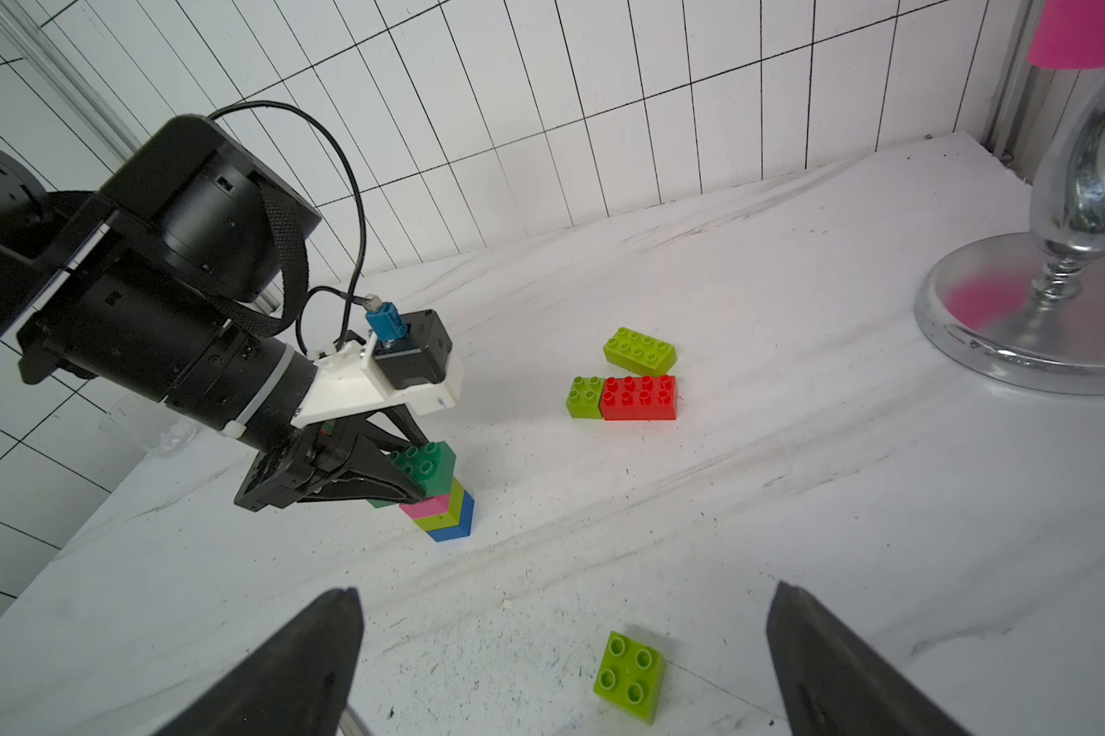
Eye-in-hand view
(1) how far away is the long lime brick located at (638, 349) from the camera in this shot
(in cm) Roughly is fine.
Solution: 41
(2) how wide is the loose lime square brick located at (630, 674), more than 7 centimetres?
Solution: No
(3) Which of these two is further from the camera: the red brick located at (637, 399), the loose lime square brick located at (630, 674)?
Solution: red brick
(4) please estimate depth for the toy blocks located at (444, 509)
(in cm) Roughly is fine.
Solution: 33
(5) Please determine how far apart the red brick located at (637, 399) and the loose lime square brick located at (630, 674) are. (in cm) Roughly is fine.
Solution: 19
